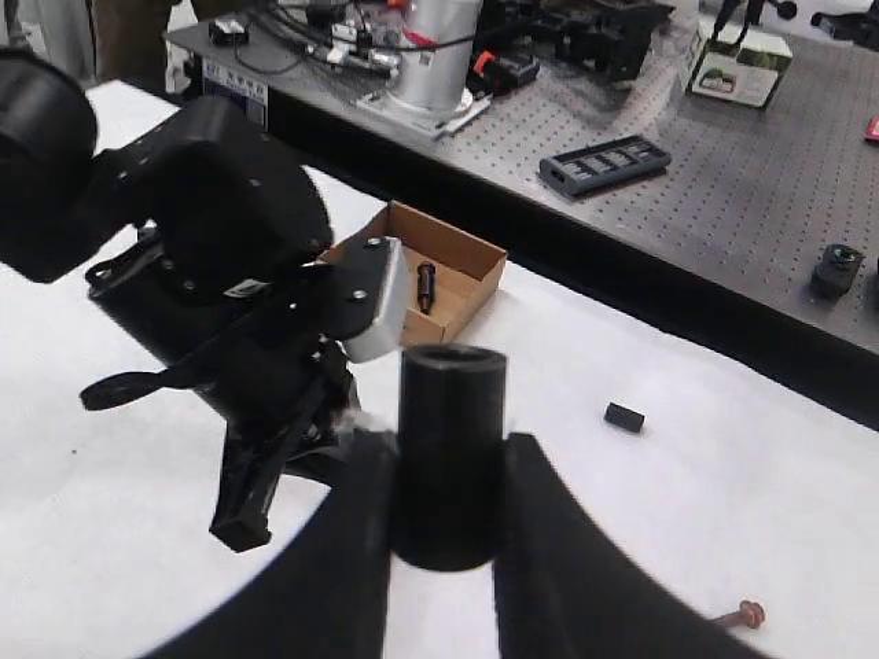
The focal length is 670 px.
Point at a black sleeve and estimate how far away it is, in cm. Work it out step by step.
Pixel: (452, 413)
Opposite edges: (399, 455), (502, 461)
Span in pixels = sqrt((502 - 399)^2 + (461 - 455)^2) = 103 px
Actual span ≈ 1.7 cm
Depth = focal length * actual span / span in pixels = 670 * 1.7 / 103 = 11.1 cm
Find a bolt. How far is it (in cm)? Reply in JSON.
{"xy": [738, 613], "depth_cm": 50.7}
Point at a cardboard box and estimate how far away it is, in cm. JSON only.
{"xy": [467, 253], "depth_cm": 74.2}
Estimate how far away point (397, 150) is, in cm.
85.4
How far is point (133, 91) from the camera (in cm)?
92.3
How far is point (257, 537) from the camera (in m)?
0.29
